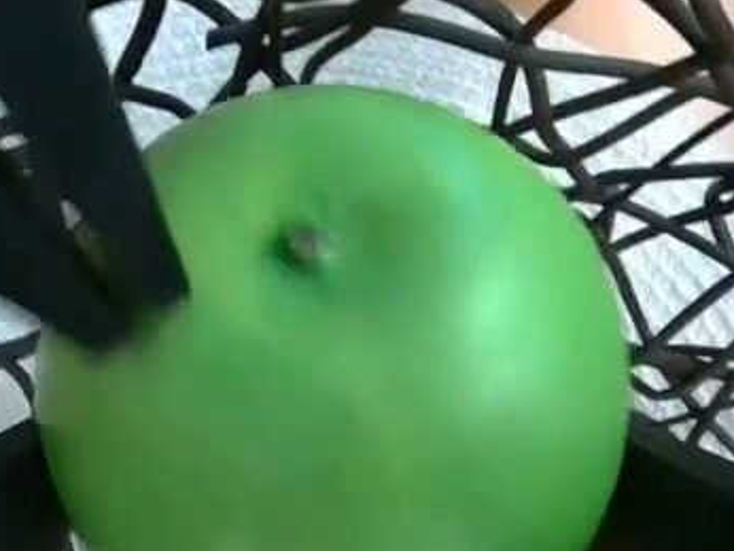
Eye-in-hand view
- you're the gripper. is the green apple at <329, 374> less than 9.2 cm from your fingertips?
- Yes
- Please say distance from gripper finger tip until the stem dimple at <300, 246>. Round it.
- 5 cm, roughly.
